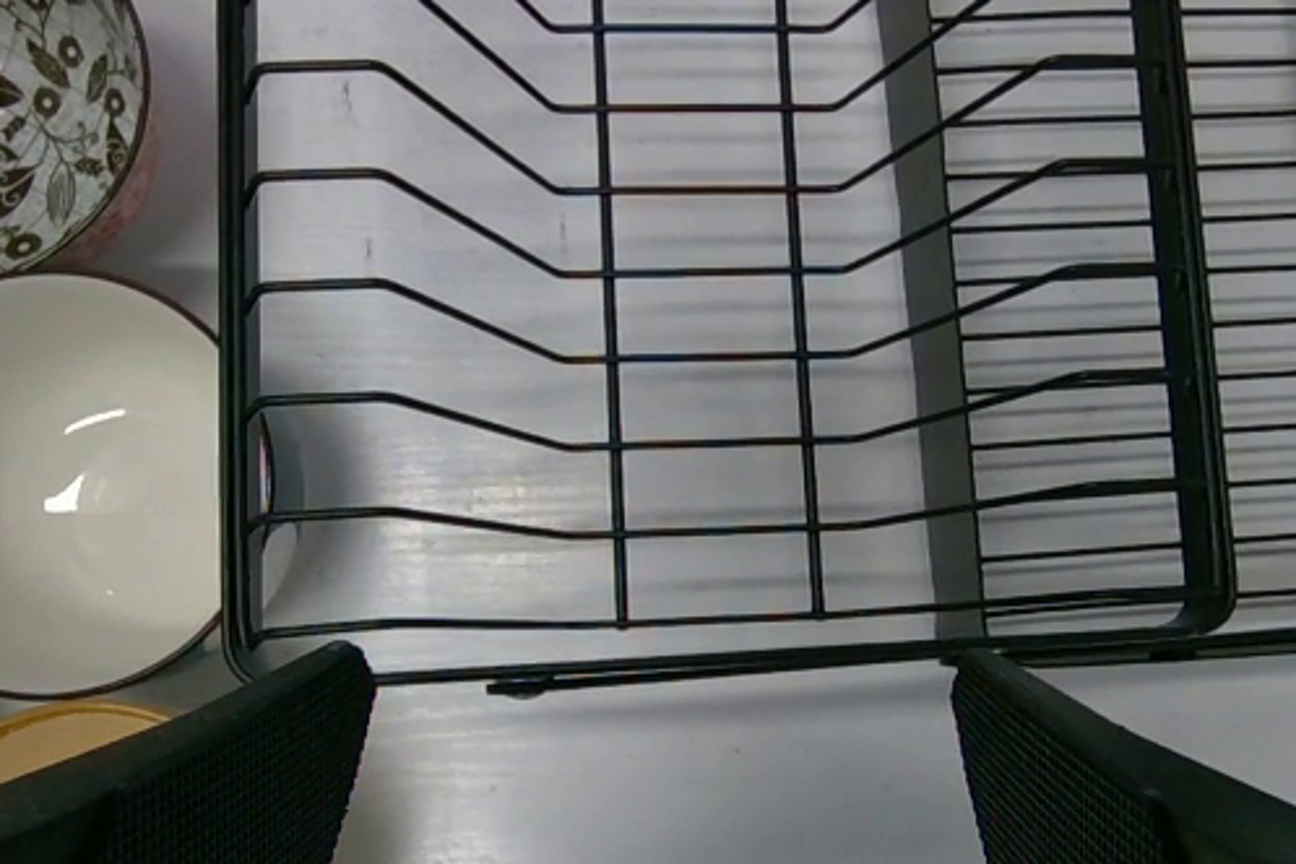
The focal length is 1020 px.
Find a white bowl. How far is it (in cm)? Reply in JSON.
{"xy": [45, 519], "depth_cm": 31.8}
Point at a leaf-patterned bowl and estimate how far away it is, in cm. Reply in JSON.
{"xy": [6, 32], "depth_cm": 31.6}
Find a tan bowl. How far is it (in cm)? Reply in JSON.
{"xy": [35, 740], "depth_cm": 26.7}
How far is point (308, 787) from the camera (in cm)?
12.7
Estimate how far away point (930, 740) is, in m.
0.331
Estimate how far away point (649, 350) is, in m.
0.338
